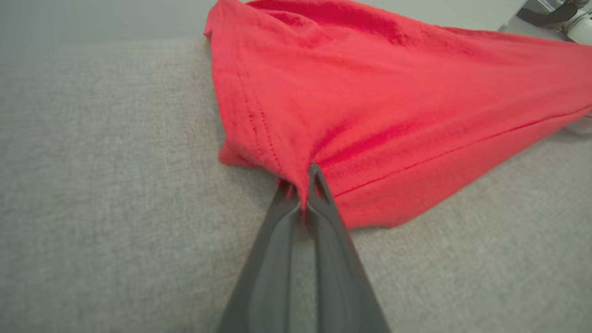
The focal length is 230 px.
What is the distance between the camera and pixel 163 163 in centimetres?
10.7

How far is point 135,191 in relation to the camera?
9.7 centimetres

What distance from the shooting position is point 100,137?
0.351 ft

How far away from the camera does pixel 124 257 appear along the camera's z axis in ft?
0.271

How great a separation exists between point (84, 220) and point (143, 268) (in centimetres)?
3.2

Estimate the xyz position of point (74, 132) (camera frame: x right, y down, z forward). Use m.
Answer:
(-0.107, -0.014, 0.105)

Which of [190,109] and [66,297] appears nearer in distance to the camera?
[66,297]

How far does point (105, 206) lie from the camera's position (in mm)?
91

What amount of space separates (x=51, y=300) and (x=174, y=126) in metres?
0.083

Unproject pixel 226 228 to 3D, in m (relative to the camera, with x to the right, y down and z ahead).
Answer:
(-0.030, 0.029, 0.097)

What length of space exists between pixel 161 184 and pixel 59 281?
0.155ft

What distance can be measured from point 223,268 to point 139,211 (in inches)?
1.68

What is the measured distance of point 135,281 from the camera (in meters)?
0.079

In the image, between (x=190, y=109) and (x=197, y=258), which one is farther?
(x=190, y=109)

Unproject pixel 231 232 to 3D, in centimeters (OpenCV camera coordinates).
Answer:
(-2.7, 3.1, 9.6)

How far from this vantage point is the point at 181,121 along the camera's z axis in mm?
120

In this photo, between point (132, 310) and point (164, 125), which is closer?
point (132, 310)

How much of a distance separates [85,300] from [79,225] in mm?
29

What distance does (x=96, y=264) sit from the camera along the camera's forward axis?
0.260ft

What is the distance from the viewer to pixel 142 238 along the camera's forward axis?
0.088 metres

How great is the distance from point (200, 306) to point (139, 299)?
0.021 metres
